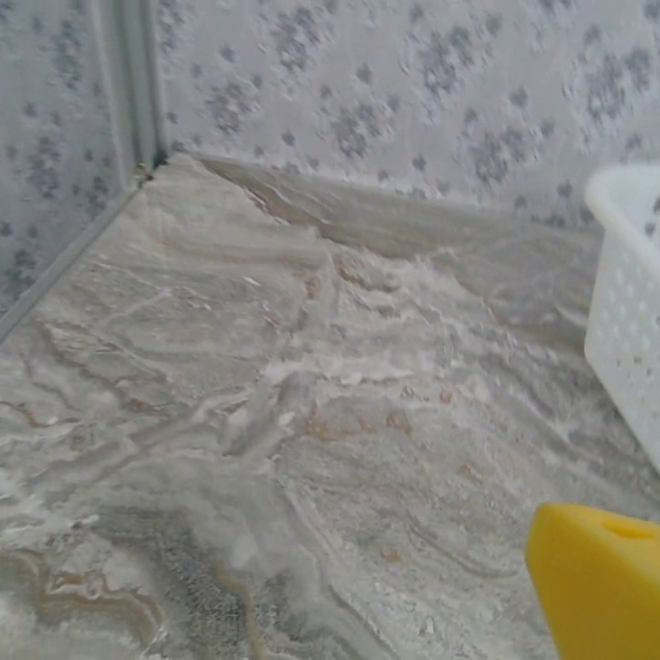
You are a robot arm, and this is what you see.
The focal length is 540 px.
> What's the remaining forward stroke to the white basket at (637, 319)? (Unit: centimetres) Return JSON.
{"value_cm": 15.8}
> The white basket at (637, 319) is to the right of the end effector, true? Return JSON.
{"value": true}
